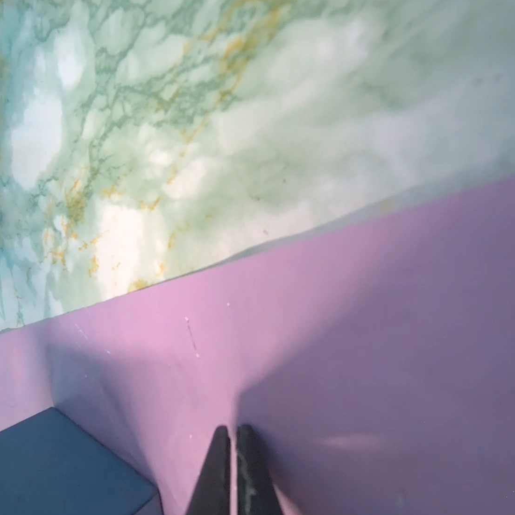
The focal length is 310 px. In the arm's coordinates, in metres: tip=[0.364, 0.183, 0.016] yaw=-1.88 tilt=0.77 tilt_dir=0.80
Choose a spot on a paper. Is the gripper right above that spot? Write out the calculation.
Paper: pixel (391, 329)
Where the gripper would land: (241, 433)
Gap right in the image ≈ 0.041 m
Gap up in the image ≈ 0.042 m
Image right, in the arm's axes = (cos(yaw), sin(yaw)) = (cos(-1.88), sin(-1.88)) = (-0.304, -0.953)
Image up, in the arm's axes = (-sin(yaw), cos(yaw)) = (0.953, -0.304)
Move = gap right × image right + gap up × image up = 0.041 × (-0.304, -0.953) + 0.042 × (0.953, -0.304) = (0.028, -0.052) m
Target = tip + move = (0.364, 0.183) + (0.028, -0.052) = (0.392, 0.131) m
Length of the move = √(0.028² + (-0.052)²) = 0.059 m
Lined up (within 0.02 m)? 0.059 ≥ 0.02, so no
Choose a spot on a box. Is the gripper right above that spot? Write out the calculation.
Box: pixel (31, 486)
Where the gripper would land: (241, 433)
Gap right in the image ≈ -0.099 m
Gap up in the image ≈ -0.053 m
Image right, in the arm's axes = (cos(yaw), sin(yaw)) = (cos(-1.88), sin(-1.88)) = (-0.304, -0.953)
Image up, in the arm's axes = (-sin(yaw), cos(yaw)) = (0.953, -0.304)
Move = gap right × image right + gap up × image up = -0.099 × (-0.304, -0.953) + (-0.053) × (0.953, -0.304) = (-0.020, 0.110) m
Target = tip + move = (0.364, 0.183) + (-0.020, 0.110) = (0.344, 0.293) m
Length of the move = √((-0.020)² + 0.110²) = 0.112 m
Lined up (within 0.02 m)? 0.112 ≥ 0.02, so no
